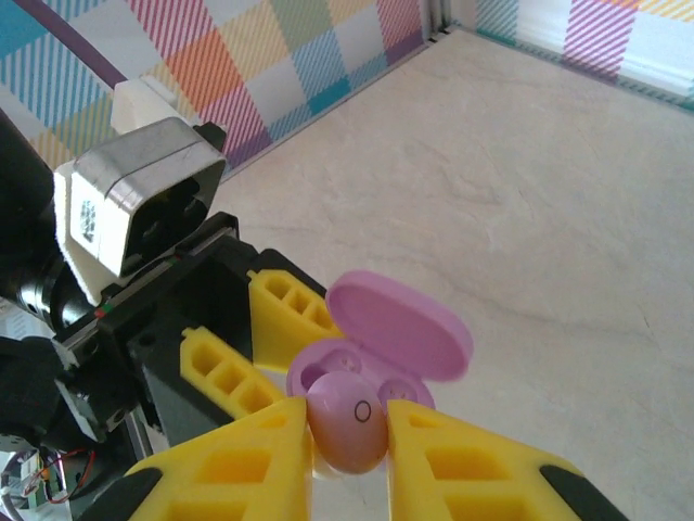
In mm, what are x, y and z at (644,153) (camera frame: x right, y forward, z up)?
(346, 482, 124)

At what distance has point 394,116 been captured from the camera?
63.4cm

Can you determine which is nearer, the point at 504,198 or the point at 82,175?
the point at 82,175

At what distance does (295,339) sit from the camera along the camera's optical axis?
186 millimetres

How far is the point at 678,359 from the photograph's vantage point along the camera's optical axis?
1.168ft

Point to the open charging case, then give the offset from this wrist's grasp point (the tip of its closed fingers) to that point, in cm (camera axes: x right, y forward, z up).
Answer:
(401, 331), offset (2.1, 6.6, 0.9)

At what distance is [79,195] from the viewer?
0.393 ft

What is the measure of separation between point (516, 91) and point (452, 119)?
0.099 metres

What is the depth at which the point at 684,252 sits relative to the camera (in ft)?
1.330

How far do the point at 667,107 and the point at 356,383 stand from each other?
613 mm

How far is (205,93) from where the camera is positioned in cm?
63.4

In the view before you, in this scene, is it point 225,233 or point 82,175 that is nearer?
point 82,175

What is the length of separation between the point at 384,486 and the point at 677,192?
420mm

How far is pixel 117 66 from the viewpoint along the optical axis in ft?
1.805

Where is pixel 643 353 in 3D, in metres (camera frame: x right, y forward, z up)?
(0.261, 0.366, -0.079)

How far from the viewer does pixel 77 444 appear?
1.389 ft

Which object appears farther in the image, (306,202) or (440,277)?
(306,202)

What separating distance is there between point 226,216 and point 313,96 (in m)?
0.595
